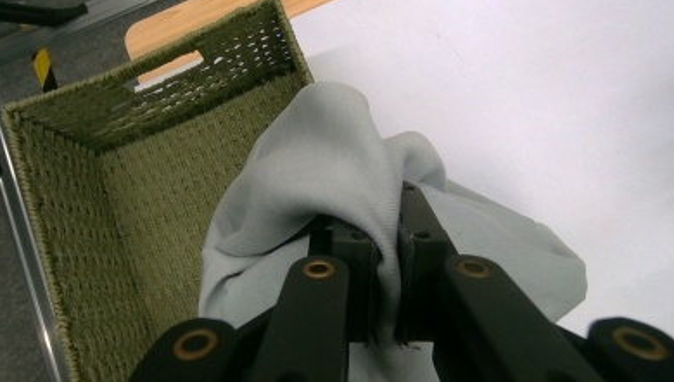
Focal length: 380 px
**Could you work out the distance between the basket at (89, 206) and point (598, 203)? Use centimetres. Tell me briefly.**
About 52.6 cm.

**Determine whether the basket at (89, 206) is positioned at a distance of less than 66 cm from the camera.**
Yes.

**Estimate the distance between the camera and point (391, 291). Use centimetres. Tell me briefly.**
About 8.5 cm.

